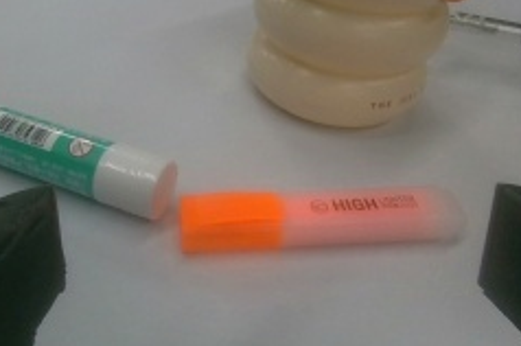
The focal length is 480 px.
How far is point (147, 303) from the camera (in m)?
0.168
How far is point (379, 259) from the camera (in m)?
0.192
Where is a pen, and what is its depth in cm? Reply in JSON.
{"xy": [517, 33], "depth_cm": 29.4}
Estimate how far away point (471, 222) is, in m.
0.212
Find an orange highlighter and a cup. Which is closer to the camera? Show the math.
Orange highlighter: pixel (320, 217), depth ~ 18.7 cm
Cup: pixel (357, 12), depth ~ 21.1 cm
Depths: 18.7 < 21.1
Answer: orange highlighter
